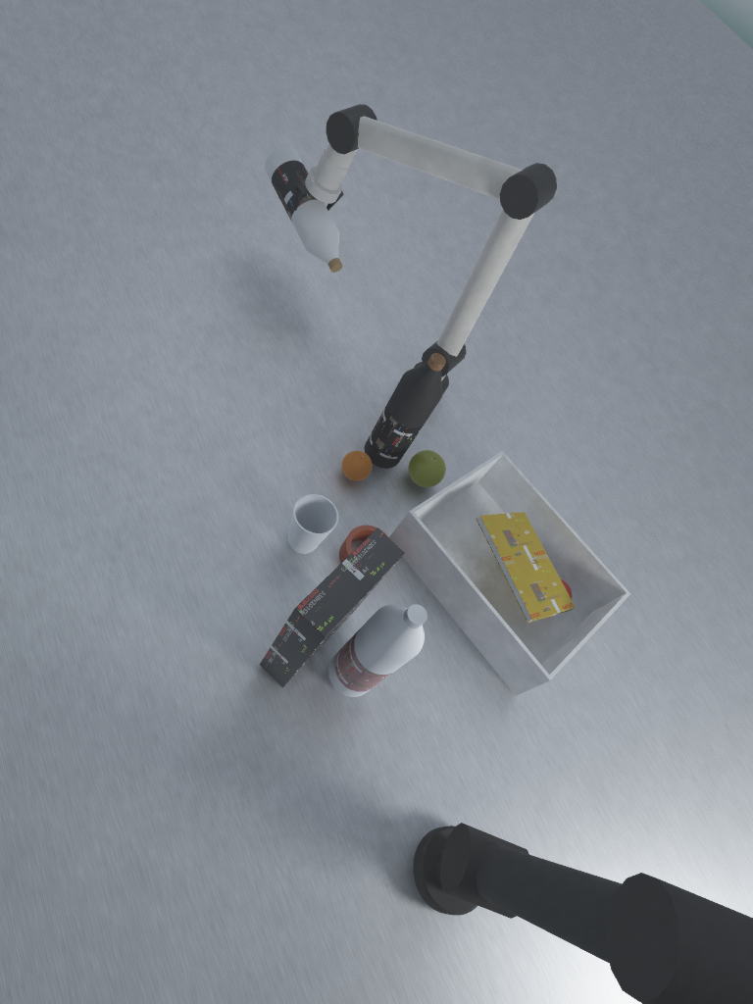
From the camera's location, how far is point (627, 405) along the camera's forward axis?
176.7 cm

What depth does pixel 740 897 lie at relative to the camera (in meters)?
1.13

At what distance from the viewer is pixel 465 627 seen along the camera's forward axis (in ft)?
3.96

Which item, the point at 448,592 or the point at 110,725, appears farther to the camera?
the point at 448,592

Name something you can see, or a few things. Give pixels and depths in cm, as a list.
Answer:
- box [329,606]: 83.9 cm
- bottle [406,413]: 119.6 cm

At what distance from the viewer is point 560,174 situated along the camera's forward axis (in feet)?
7.74

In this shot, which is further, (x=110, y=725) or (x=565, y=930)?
(x=110, y=725)

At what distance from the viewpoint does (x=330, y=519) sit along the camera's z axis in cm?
114.6

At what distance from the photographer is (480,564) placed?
1.31 m

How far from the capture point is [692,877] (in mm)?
1120

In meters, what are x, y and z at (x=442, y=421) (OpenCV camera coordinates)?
(0.163, -0.199, 1.487)

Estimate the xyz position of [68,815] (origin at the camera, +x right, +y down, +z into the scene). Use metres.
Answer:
(-0.437, 0.444, 0.859)

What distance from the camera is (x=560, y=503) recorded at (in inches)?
58.31

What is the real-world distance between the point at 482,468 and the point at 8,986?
1106 mm

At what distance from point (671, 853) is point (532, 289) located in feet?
5.03

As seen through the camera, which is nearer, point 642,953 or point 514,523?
point 642,953

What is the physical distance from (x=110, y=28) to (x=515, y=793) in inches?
92.71

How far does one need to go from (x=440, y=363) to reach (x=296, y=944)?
37.68 inches
